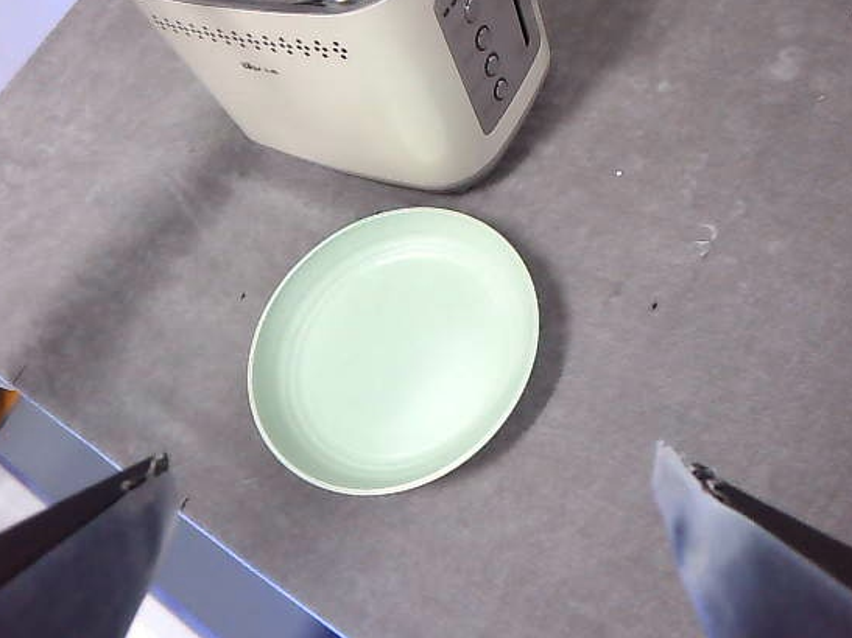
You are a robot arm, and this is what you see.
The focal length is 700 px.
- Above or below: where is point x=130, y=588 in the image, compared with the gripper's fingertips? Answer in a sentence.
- Point x=130, y=588 appears below the gripper's fingertips in the image.
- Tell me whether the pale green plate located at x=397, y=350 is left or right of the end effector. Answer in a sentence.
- To center on the pale green plate located at x=397, y=350, the arm must translate left.
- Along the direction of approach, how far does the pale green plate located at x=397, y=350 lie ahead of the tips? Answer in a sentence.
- Moving straight along its axis, the tool tip reaches the level of the pale green plate located at x=397, y=350 after 31.2 cm.
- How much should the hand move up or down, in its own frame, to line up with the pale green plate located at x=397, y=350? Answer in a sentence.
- In the gripper frame, the vertical correction needed to align with the pale green plate located at x=397, y=350 is 10.2 cm down.
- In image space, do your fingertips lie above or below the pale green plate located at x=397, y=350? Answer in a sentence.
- In the camera image, the fingertips are below the pale green plate located at x=397, y=350.
